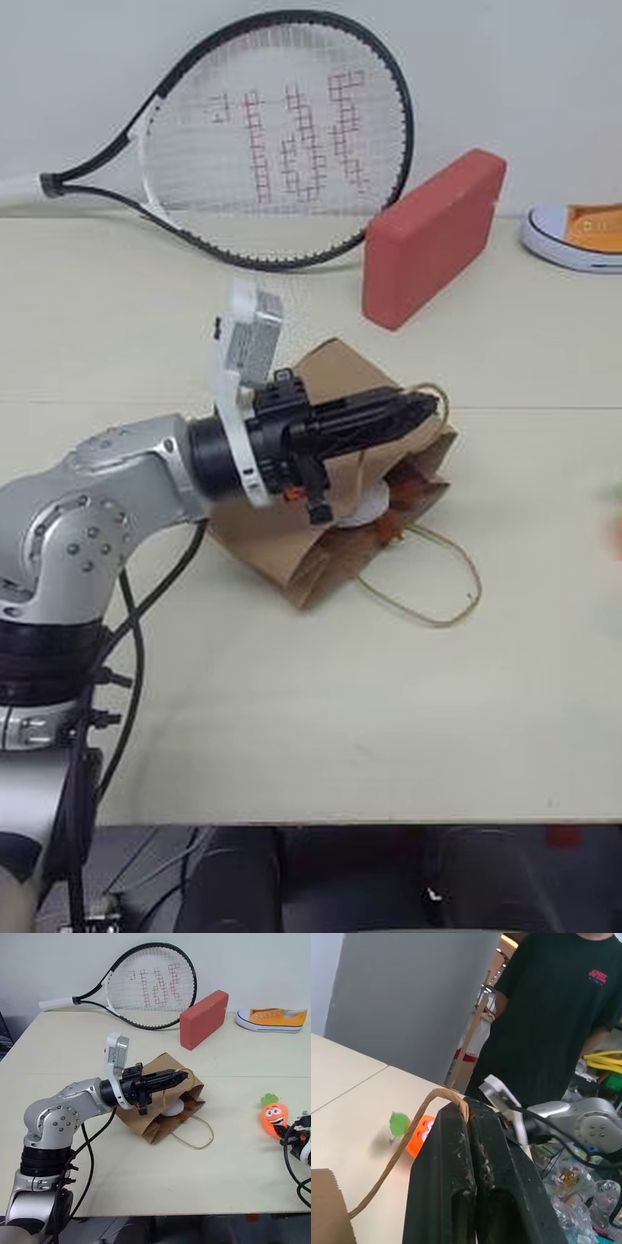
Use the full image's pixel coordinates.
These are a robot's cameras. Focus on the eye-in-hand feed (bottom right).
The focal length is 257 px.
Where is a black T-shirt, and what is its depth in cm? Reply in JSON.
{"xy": [560, 1011], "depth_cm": 85.9}
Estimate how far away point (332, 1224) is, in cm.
10.3
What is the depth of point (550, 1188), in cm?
133.1
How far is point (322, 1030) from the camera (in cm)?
93.5
